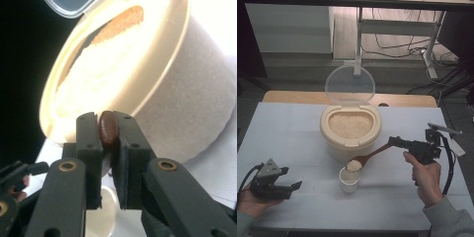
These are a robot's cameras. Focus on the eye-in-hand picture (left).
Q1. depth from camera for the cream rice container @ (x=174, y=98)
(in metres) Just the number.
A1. 0.188

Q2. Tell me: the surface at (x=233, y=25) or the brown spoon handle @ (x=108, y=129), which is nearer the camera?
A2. brown spoon handle @ (x=108, y=129)

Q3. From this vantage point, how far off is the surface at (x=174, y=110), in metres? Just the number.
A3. 0.194

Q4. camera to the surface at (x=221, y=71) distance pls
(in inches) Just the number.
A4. 8.7

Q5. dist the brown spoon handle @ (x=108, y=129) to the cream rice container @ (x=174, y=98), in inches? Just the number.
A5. 4.3

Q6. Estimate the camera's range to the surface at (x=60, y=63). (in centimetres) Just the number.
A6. 29.9

